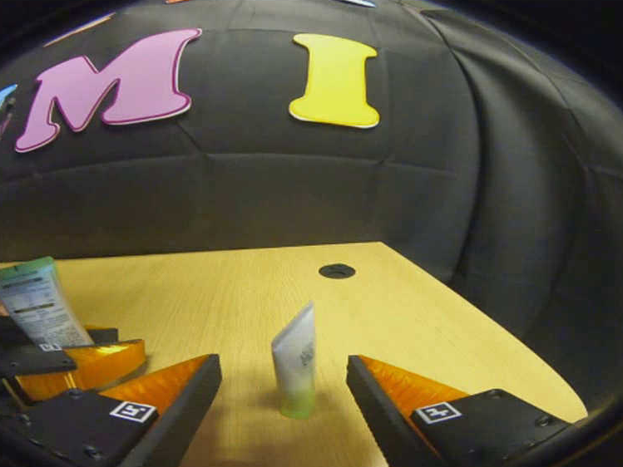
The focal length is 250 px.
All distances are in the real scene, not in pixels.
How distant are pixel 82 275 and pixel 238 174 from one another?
37.7cm

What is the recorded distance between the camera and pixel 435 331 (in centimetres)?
24.4

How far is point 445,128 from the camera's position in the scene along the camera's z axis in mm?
467

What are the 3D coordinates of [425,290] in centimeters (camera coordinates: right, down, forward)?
(17.7, 9.0, 34.6)

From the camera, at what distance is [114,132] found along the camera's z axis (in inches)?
11.40

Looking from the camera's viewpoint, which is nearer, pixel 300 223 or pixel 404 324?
pixel 404 324

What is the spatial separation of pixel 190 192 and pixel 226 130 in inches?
5.52

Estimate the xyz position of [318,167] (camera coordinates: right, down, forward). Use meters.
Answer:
(0.015, -0.138, 0.445)

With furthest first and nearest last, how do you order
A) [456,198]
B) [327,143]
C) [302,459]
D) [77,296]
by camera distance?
[456,198] → [327,143] → [77,296] → [302,459]

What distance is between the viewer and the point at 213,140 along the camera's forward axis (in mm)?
368

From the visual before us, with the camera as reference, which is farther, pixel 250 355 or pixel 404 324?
pixel 404 324

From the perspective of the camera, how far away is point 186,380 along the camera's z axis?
0.089 meters

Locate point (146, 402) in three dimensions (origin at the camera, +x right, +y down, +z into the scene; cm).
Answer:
(-6.5, 7.4, 5.9)

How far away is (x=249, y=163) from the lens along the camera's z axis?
409 mm

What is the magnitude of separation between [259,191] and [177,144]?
17.9 centimetres

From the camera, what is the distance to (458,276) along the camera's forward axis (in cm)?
65.0

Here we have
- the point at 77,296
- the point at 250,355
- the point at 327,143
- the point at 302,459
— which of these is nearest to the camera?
the point at 302,459

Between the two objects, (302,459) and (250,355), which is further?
(250,355)

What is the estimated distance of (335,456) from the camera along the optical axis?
92mm

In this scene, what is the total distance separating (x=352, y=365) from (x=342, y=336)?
0.366ft

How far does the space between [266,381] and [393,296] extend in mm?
221

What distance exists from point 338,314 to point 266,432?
7.00 inches

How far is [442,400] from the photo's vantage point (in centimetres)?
7.0
